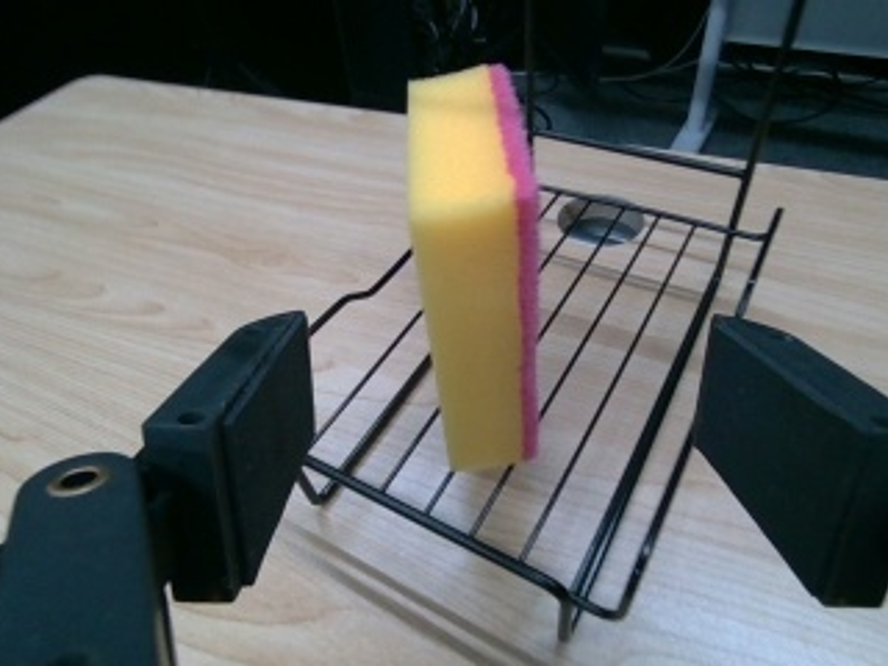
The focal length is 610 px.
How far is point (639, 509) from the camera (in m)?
0.229
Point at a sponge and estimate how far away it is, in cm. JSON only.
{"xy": [473, 178], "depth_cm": 13.8}
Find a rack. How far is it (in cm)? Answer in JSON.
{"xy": [559, 517], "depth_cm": 23.0}
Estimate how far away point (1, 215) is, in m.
0.436
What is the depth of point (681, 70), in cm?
161.8
